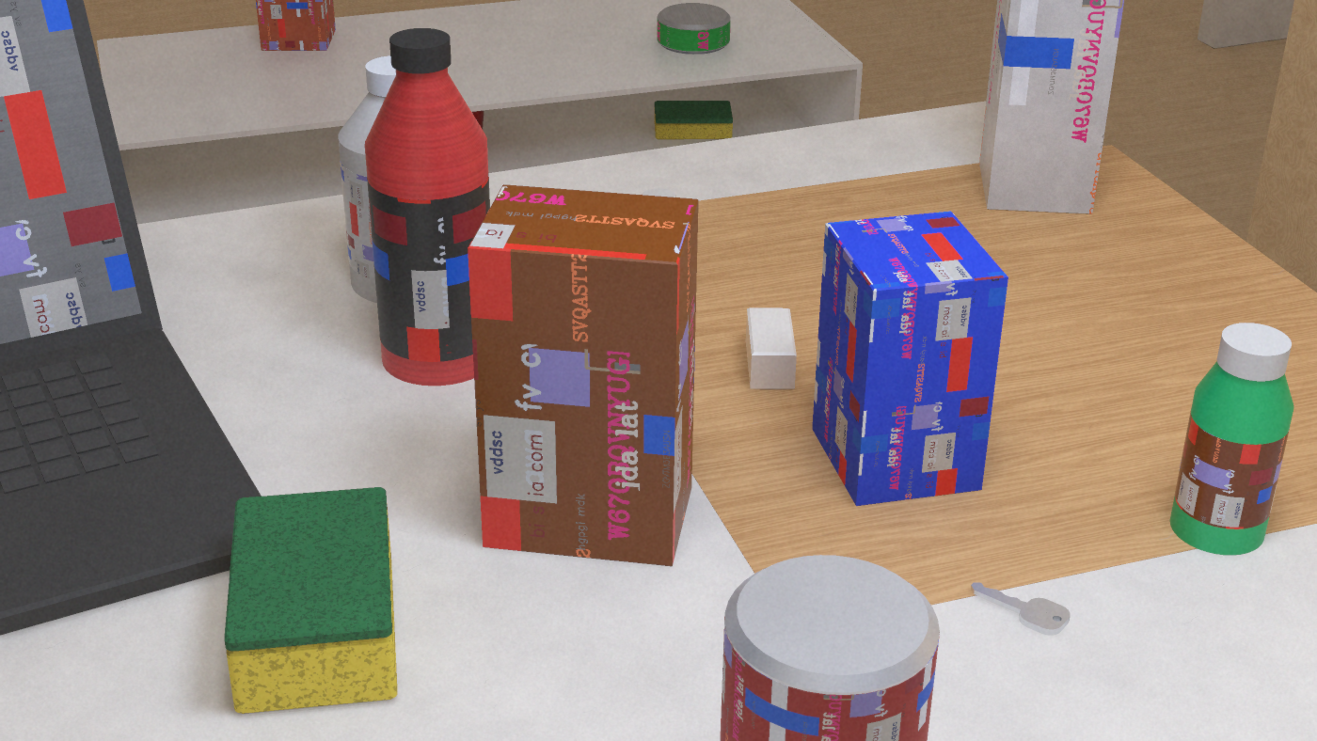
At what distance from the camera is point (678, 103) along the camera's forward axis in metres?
2.171

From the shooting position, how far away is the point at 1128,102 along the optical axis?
3669 millimetres

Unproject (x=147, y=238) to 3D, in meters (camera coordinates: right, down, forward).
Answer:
(-0.318, -0.082, 1.097)

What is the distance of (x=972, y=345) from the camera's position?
32.32 inches

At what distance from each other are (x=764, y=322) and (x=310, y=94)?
42.36 inches

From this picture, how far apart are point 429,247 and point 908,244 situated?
0.808 feet

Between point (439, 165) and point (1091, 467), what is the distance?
1.182ft

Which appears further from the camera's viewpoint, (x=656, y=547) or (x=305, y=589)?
(x=656, y=547)

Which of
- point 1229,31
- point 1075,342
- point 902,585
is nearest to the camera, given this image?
point 902,585

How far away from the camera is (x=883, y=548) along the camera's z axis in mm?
825

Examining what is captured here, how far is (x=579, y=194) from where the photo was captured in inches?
31.04

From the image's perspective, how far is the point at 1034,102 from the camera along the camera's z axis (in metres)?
1.104

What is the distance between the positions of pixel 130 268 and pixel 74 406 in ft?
0.329

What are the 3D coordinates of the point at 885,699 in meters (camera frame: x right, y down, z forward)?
(0.075, 0.109, 0.584)

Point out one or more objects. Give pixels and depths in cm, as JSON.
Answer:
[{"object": "box", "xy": [584, 371], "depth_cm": 76.5}, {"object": "sponge", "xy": [310, 601], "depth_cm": 72.4}]

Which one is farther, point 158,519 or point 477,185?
point 477,185

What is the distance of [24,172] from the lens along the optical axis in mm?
944

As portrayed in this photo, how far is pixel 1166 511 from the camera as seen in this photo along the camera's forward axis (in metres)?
0.853
